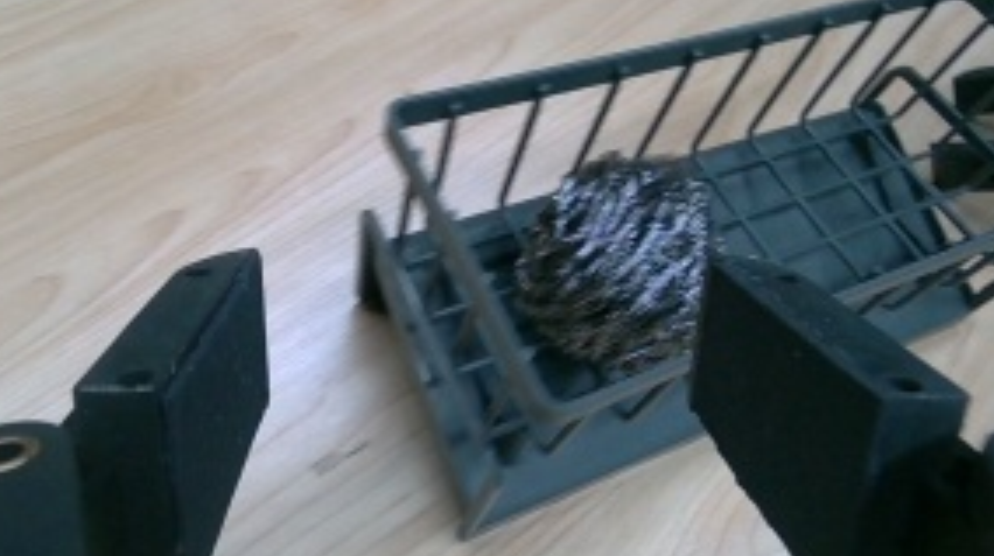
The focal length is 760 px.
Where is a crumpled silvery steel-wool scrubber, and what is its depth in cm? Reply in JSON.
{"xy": [614, 267], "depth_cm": 20.0}
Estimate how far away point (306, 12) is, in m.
0.36
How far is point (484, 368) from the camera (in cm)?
23.3
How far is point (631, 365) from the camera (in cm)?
20.9
